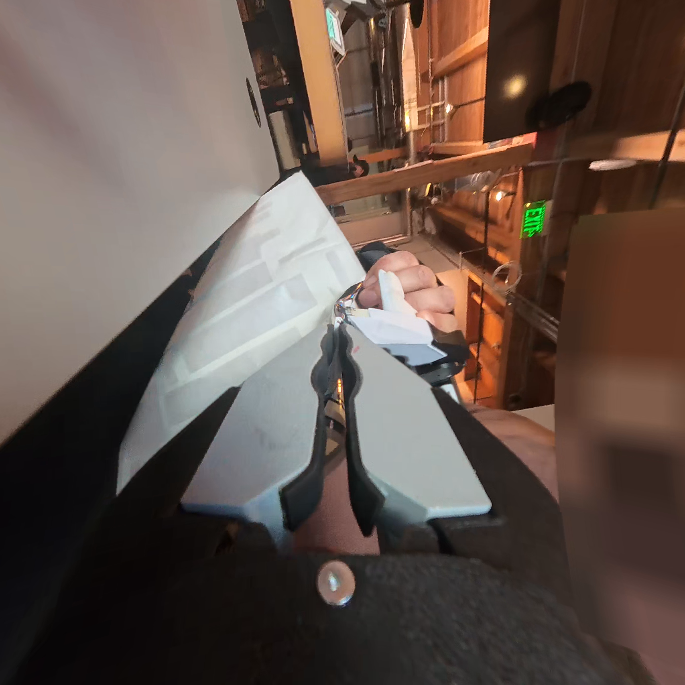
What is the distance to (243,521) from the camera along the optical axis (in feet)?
0.199

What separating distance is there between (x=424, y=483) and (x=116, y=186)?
3.64 inches

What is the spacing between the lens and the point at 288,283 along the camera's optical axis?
15.3 cm

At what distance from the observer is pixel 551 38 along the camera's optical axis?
3.023m

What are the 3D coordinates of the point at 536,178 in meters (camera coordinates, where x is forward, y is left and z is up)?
(3.605, -2.075, 1.735)

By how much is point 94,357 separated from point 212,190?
3.98 inches

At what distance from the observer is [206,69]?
0.164 metres

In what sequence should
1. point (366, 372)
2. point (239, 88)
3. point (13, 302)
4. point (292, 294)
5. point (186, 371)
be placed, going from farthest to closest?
point (239, 88) → point (292, 294) → point (186, 371) → point (366, 372) → point (13, 302)

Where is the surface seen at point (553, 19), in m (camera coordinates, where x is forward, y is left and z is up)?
(2.963, -1.807, 2.760)

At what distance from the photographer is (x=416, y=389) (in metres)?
0.095

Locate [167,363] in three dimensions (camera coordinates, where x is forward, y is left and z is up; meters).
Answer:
(0.124, 0.068, -0.009)

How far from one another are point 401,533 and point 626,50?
441.2cm

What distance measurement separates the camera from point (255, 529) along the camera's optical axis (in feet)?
0.191

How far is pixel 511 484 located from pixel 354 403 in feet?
0.137

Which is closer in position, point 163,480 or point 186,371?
point 163,480

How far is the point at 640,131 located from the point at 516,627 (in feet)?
13.590

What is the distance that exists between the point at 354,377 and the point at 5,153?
8.6 cm

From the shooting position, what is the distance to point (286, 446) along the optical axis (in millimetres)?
75

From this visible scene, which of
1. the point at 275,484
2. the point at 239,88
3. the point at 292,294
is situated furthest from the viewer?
the point at 239,88

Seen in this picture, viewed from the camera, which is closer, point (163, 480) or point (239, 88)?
point (163, 480)

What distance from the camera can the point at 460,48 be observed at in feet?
15.856

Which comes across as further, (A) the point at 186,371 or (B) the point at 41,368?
(A) the point at 186,371

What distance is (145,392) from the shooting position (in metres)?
0.111
